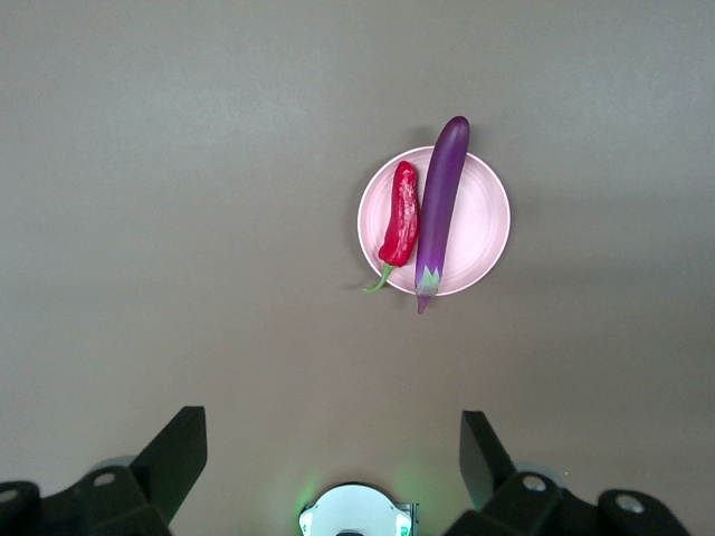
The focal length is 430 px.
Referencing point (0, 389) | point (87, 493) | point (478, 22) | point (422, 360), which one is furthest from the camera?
point (0, 389)

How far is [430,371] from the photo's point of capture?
0.65 m

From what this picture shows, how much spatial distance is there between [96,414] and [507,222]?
0.70 metres

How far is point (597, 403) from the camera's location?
0.65m

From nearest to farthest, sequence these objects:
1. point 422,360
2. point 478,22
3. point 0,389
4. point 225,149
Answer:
point 478,22 → point 225,149 → point 422,360 → point 0,389

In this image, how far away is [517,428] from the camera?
67.0 centimetres

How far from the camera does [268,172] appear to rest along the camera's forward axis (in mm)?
583

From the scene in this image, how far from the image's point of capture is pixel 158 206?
1.976ft

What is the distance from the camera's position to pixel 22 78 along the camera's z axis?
564mm

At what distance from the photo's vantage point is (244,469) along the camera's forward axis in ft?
2.35

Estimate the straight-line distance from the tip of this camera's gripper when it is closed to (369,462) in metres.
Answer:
0.59

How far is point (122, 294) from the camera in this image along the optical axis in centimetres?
64.1

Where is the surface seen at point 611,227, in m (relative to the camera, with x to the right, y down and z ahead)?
(0.339, -0.062, 0.581)

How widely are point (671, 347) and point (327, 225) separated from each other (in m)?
0.53

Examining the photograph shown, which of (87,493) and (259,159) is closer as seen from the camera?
(87,493)

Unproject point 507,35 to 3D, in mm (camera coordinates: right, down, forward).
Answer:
(179, -290, 525)

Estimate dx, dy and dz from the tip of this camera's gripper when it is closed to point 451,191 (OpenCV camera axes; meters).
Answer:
(0.120, -0.161, 0.360)

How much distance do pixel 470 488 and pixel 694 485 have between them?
0.79m

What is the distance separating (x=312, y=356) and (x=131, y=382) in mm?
296

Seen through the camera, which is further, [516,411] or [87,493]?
[516,411]

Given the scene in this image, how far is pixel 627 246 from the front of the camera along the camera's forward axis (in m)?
0.59

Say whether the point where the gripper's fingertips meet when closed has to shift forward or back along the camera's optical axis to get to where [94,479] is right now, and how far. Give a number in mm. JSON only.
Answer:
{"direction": "back", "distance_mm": 61}

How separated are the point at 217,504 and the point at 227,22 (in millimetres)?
743

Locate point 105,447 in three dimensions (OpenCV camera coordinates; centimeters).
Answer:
(-42.7, 29.2, 71.8)

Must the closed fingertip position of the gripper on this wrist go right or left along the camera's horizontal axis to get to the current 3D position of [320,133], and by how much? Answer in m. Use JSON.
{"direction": "left", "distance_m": 0.043}

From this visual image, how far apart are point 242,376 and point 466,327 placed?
1.141 feet

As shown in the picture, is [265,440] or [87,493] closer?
[87,493]
